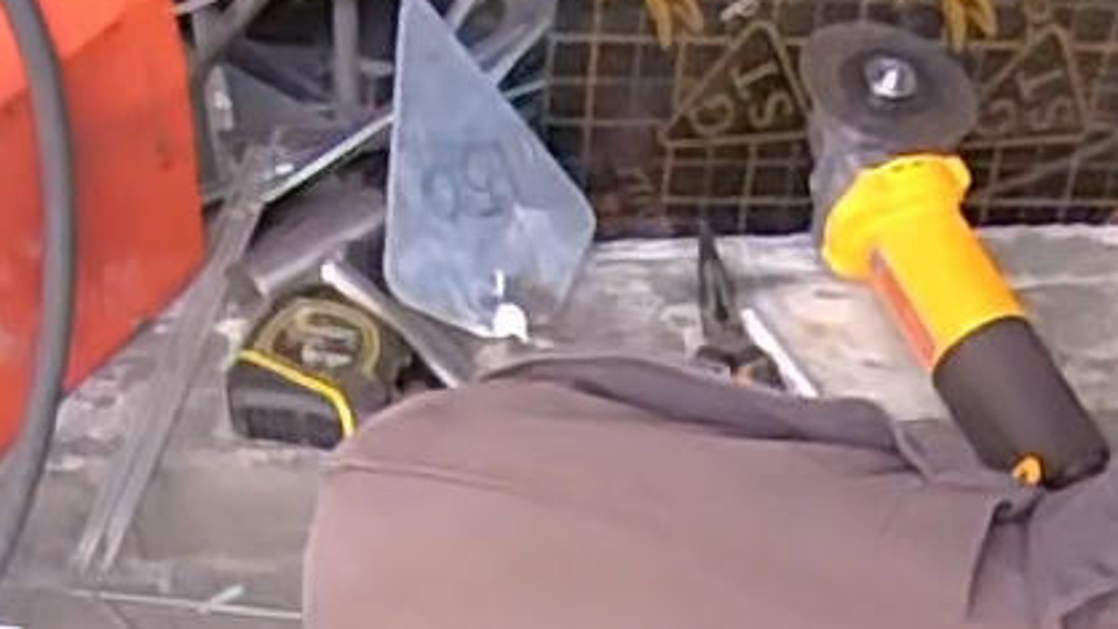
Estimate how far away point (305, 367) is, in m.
0.840
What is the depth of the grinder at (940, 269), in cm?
90.9
